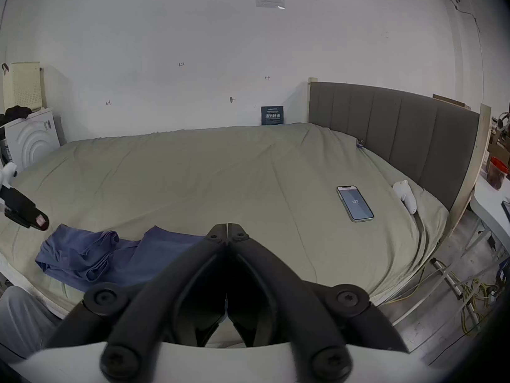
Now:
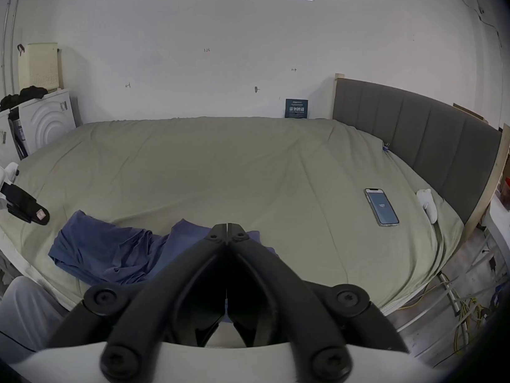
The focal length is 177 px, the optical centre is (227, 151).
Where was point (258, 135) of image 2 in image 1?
[233, 144]
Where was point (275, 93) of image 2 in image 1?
[250, 102]
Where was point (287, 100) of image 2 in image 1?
[263, 108]
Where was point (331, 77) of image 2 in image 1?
[305, 82]
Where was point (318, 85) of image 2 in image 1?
[293, 90]
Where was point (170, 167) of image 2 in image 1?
[147, 179]
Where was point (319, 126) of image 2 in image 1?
[293, 130]
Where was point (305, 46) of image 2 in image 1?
[277, 53]
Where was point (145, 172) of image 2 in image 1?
[124, 186]
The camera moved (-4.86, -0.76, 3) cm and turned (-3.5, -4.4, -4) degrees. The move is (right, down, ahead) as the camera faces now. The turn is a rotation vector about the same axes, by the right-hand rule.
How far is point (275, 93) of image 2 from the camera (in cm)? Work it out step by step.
Same point in image 1: (250, 102)
Lens distortion: small
With the camera's turn undone = (250, 102) rotated by (3.5, 4.4, 4) degrees = (268, 92)
Shift in x = 268 − 275 = -7 px, too small to triangulate
Depth by eye ≈ 120.9 cm
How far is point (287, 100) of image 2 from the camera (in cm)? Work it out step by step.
Same point in image 1: (263, 108)
Lens distortion: small
With the camera's turn undone = (263, 108) rotated by (3.5, 4.4, 4) degrees = (282, 99)
Shift in x = 282 − 287 = -5 px, too small to triangulate
Depth by eye ≈ 122.3 cm
